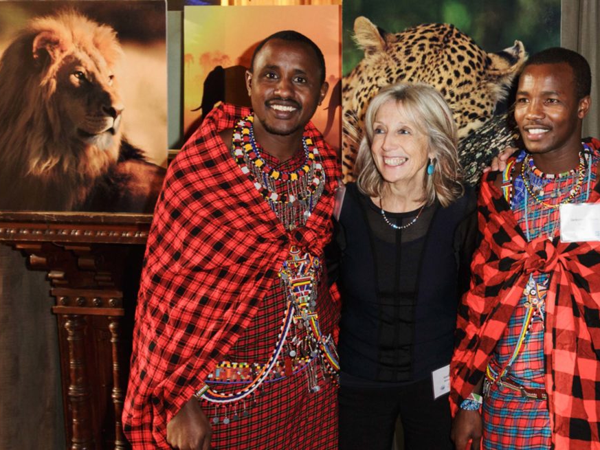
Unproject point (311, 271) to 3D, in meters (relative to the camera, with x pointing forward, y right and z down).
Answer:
(1.89, 0.03, 0.13)

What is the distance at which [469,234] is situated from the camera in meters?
1.93

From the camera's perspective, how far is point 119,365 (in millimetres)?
2656

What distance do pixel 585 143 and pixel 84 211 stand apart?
5.69ft

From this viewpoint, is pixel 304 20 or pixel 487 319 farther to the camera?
pixel 304 20

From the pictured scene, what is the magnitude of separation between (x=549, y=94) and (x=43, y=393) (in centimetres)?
257

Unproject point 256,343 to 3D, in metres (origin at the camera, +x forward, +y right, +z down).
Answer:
(1.81, -0.12, 0.32)

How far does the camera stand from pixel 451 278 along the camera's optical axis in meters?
1.92

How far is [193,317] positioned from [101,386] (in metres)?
1.29

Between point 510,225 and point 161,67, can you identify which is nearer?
point 510,225

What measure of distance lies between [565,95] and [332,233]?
734 millimetres

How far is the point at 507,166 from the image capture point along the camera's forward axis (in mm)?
1878

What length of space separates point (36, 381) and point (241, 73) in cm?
170

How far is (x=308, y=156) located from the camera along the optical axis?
6.55 feet

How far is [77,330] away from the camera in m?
2.69

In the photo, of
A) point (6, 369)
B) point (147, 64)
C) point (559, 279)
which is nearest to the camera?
point (559, 279)

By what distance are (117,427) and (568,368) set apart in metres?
1.81

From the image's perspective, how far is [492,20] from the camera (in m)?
2.57

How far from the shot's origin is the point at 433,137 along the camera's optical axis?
6.26 ft

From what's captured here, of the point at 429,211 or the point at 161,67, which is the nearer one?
the point at 429,211

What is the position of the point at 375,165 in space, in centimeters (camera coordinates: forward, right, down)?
(200, 22, -17)

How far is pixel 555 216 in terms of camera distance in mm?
1734

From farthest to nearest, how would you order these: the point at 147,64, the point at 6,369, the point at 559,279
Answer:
1. the point at 6,369
2. the point at 147,64
3. the point at 559,279
